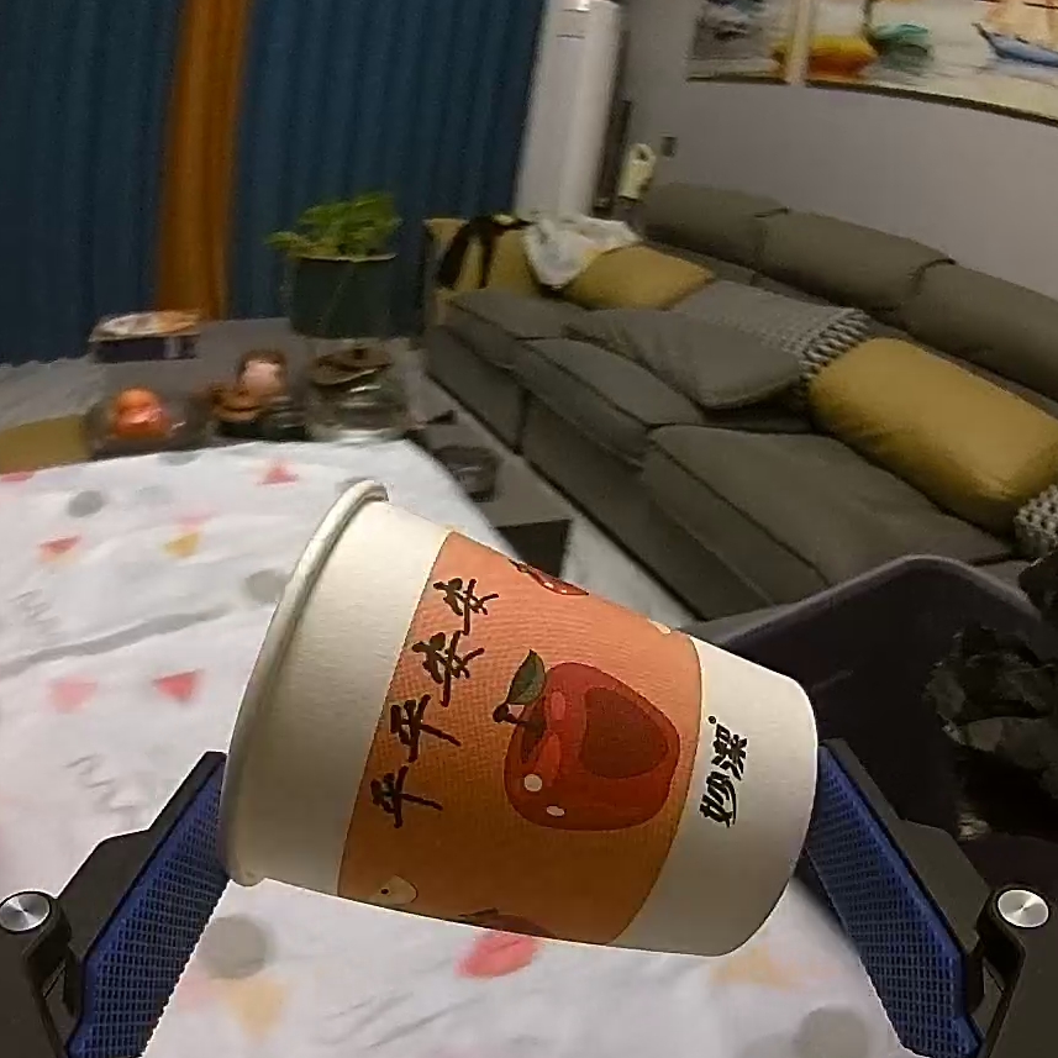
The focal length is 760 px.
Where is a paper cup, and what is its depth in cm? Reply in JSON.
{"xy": [467, 738], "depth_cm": 9.1}
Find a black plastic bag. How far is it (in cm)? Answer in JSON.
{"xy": [1049, 772], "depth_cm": 13.2}
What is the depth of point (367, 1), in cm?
247.5
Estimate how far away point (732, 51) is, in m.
2.366
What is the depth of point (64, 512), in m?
0.440
